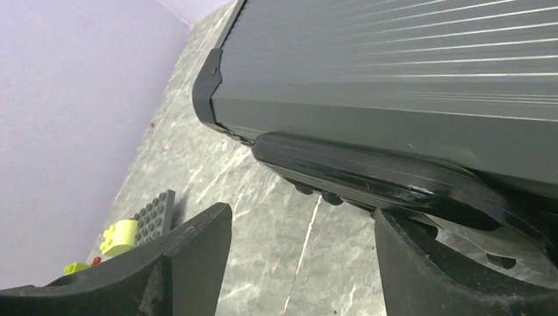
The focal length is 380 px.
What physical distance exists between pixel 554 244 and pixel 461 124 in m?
0.04

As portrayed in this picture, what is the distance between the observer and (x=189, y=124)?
54.7 cm

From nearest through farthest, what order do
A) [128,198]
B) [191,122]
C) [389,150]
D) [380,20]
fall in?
1. [389,150]
2. [380,20]
3. [191,122]
4. [128,198]

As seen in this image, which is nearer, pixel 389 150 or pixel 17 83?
pixel 389 150

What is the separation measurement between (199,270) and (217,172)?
308 mm

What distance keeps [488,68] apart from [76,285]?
107 millimetres

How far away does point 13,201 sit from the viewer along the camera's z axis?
628 millimetres

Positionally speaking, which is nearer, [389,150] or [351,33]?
[389,150]

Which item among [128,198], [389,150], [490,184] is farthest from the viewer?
[128,198]

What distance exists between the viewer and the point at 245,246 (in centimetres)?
32.4

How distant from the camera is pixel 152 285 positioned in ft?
0.27

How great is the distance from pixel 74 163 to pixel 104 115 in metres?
0.10

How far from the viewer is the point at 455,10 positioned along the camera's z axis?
0.374ft

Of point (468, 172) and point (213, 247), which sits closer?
point (468, 172)

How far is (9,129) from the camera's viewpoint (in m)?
0.63

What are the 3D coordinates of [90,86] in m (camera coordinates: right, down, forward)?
(-0.325, -0.124, 0.692)

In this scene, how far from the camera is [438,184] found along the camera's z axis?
0.321ft

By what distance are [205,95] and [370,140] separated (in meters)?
0.14

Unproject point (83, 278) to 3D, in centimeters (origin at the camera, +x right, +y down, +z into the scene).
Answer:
(-3.9, 2.4, 7.9)

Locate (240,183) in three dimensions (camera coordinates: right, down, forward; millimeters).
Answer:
(-36, 25, 373)

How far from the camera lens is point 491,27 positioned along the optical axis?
0.10m

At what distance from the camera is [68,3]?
2.216ft

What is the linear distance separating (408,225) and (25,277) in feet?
2.31
